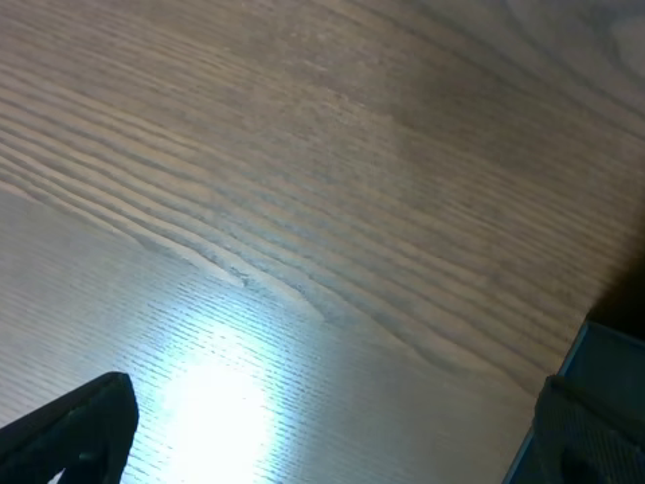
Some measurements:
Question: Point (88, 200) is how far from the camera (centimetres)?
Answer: 30.4 cm

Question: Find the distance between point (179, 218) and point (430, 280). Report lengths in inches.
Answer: 6.9 in

